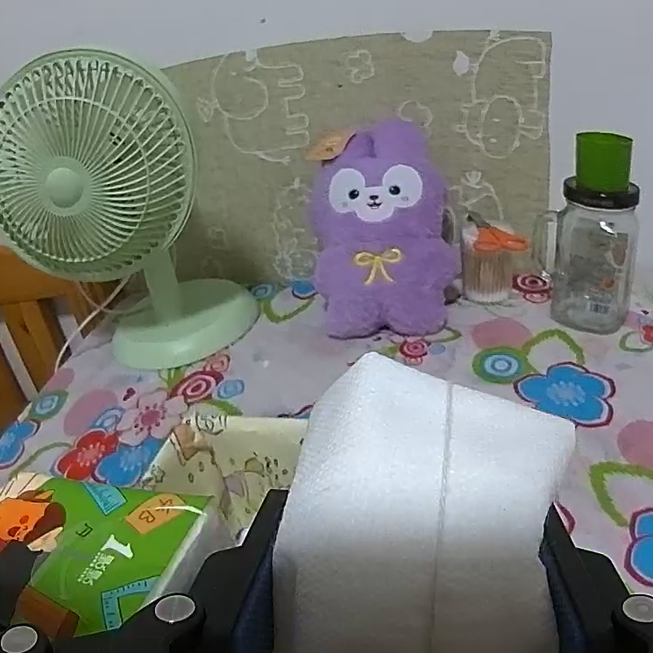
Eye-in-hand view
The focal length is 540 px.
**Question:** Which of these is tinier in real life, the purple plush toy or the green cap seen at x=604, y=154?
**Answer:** The green cap.

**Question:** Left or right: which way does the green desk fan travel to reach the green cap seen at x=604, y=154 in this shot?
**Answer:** Right.

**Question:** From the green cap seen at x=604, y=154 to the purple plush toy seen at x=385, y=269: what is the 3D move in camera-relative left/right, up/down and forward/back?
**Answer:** Left: 18.8 cm, down: 9.2 cm, forward: 7.4 cm.

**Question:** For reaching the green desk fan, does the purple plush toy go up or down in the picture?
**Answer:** Up.

